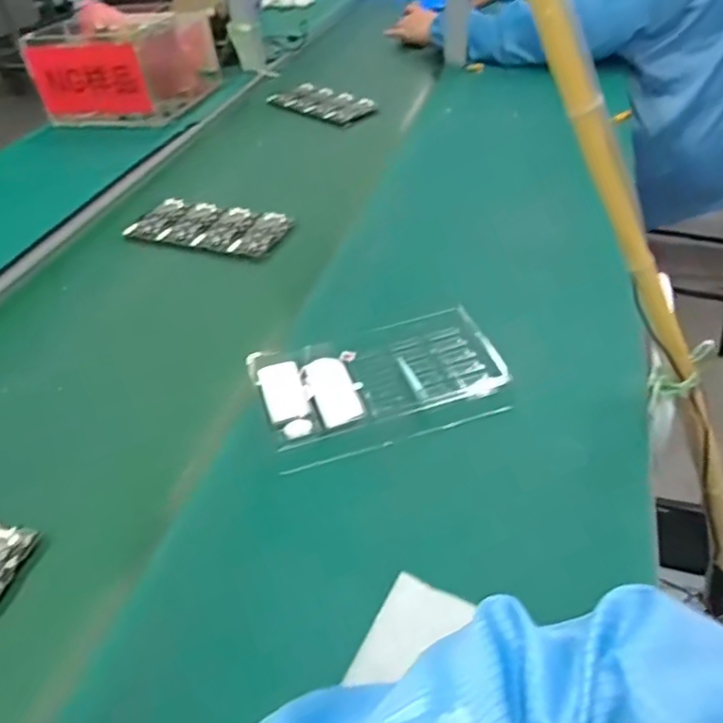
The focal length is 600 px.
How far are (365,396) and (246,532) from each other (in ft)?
0.519

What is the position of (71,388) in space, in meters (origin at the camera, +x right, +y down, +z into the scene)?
(-0.306, 0.028, 0.634)

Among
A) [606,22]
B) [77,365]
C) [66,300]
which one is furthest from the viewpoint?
[606,22]

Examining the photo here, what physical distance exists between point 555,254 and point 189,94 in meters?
0.934

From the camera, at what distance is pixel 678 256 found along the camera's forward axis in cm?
173.2

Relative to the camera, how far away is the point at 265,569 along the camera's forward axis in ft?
1.718

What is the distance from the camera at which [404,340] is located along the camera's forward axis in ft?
1.943

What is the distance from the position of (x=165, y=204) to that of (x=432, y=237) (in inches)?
16.34

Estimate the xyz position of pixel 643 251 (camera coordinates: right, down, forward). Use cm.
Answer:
(21.7, -8.5, 46.2)

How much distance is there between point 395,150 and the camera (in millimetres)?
974

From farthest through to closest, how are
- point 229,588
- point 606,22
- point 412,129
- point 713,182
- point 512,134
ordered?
point 713,182 → point 606,22 → point 412,129 → point 512,134 → point 229,588

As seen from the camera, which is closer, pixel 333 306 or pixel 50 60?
pixel 333 306

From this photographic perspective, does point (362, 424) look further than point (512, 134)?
No

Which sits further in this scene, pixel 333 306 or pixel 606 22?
pixel 606 22

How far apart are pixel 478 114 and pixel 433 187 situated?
277 mm

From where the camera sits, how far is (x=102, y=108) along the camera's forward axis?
1144 millimetres

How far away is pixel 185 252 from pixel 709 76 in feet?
3.512

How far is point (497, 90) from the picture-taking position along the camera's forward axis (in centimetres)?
101.5

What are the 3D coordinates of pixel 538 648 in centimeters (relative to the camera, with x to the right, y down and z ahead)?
(8.1, 13.1, 27.5)

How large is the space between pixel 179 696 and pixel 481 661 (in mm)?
286

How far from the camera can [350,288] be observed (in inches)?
28.10

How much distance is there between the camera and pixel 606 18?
1.133 meters

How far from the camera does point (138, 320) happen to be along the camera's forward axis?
0.717m
